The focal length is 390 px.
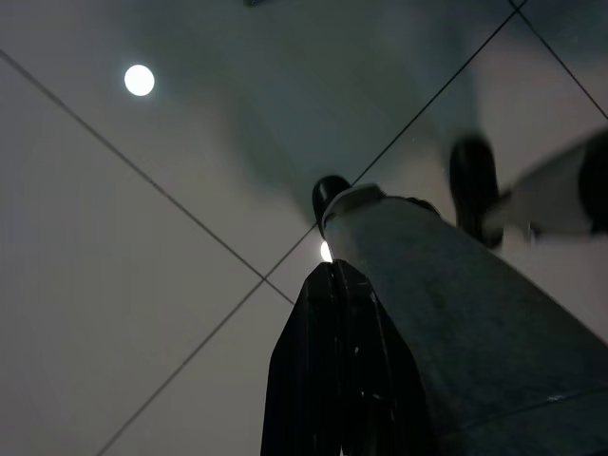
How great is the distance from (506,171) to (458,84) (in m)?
0.164

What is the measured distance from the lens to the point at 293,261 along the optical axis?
0.645m

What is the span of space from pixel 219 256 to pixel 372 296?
1.882 ft

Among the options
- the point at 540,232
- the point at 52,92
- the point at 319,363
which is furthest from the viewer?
the point at 52,92

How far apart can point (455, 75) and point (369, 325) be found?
0.607 meters

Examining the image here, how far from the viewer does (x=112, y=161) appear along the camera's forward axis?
1.962ft

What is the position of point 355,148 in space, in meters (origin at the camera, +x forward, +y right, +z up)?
(0.606, 0.074, 0.123)

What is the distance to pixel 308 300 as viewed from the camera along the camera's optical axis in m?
0.089

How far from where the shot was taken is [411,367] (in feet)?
0.248

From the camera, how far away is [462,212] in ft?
2.064

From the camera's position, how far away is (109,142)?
1.938 feet

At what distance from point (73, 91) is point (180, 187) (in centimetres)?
20.7

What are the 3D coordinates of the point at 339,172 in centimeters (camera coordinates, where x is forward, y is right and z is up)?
(61.3, 5.0, 8.7)

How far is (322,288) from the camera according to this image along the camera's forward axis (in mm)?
94

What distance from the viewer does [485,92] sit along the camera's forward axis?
23.52 inches

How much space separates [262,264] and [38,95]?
0.422m

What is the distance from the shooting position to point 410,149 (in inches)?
24.20

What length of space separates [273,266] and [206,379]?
0.249 meters

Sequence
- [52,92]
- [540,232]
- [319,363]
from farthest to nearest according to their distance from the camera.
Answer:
[52,92] → [540,232] → [319,363]

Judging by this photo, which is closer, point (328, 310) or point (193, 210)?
point (328, 310)

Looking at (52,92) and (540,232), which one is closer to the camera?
(540,232)

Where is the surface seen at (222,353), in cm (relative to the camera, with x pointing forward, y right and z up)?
(68.3, -15.1, -22.4)

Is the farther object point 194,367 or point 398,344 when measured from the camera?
point 194,367
